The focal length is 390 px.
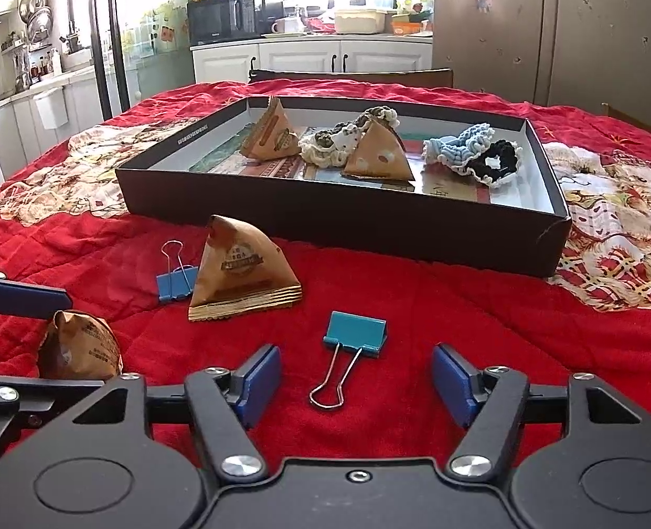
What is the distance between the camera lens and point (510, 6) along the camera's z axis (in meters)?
1.02

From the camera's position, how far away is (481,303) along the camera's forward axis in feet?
0.62

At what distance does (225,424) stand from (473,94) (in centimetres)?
63.0

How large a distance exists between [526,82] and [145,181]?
1.36 m

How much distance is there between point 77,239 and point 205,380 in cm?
24.9

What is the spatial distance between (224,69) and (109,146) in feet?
5.69

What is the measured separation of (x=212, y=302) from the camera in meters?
0.20

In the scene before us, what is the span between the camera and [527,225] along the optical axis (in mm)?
187

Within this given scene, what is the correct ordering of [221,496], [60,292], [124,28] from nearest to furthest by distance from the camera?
1. [221,496]
2. [60,292]
3. [124,28]

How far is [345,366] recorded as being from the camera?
0.17m

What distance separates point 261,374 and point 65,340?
0.307 feet

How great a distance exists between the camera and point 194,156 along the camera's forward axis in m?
0.36

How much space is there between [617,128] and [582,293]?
17.90 inches

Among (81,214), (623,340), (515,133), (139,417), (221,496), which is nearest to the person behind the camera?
(221,496)

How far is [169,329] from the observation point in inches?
7.42

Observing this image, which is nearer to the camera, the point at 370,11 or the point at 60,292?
the point at 60,292

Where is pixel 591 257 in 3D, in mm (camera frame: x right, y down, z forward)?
(174, -4, 213)

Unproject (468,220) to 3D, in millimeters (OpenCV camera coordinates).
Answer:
(76, -24, 198)

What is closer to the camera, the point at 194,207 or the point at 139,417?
the point at 139,417

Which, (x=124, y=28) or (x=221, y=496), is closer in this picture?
(x=221, y=496)

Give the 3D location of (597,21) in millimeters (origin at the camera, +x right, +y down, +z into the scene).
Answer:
(926, -851, 914)

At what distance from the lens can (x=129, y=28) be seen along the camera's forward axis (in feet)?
5.26

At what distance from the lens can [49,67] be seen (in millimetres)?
2635
